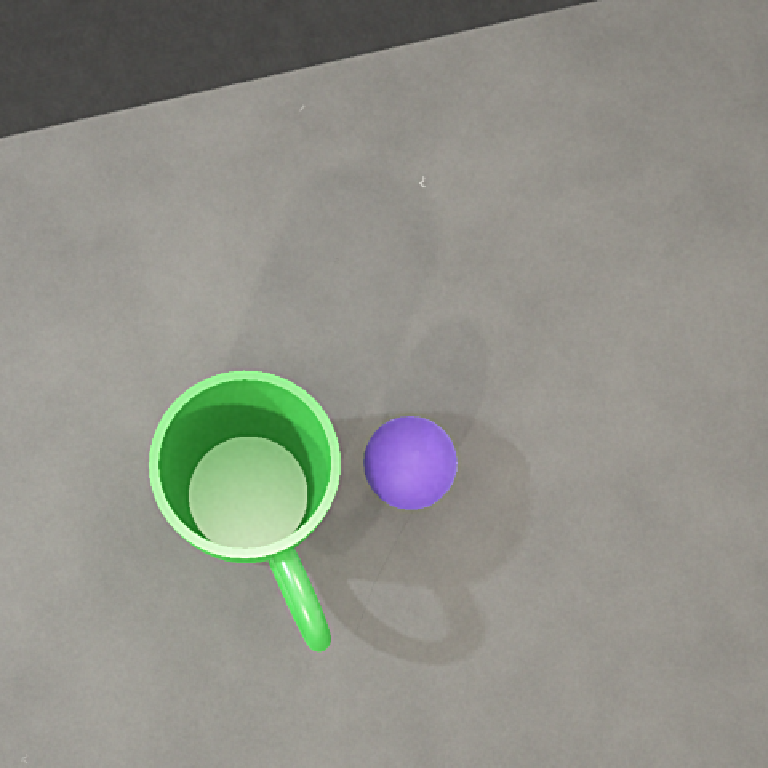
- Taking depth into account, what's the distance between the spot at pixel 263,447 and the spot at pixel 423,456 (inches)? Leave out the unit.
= 3
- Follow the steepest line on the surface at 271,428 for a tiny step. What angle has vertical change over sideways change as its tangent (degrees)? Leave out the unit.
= 83
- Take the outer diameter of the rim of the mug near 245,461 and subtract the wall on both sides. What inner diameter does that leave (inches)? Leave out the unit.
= 3
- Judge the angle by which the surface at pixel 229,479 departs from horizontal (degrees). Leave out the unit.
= 0
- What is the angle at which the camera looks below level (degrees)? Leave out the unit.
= 72
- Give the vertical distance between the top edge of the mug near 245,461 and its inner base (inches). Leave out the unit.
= 3
